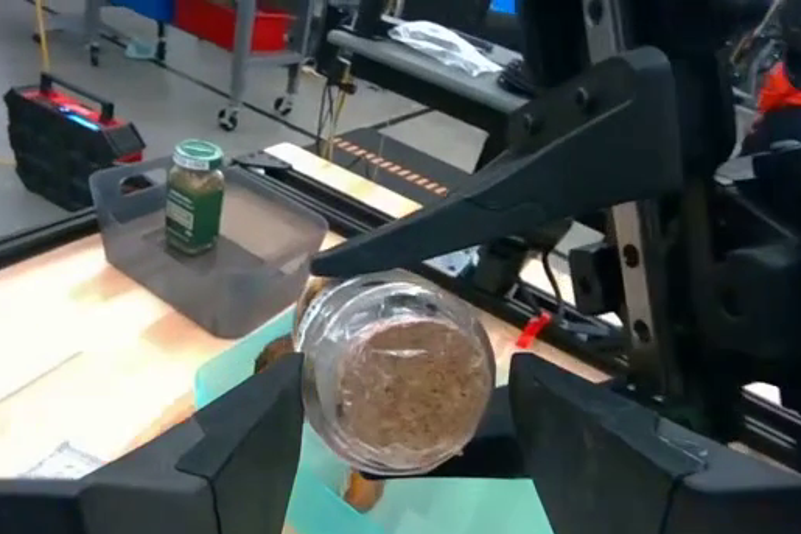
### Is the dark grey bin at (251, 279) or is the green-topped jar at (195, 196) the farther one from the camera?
Probably the green-topped jar.

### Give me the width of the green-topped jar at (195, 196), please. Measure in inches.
Approximately 2.1 in.

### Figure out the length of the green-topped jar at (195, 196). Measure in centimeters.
It comes to about 11.3 cm.

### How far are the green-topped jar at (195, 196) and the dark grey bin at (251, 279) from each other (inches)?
Roughly 5.1 in.

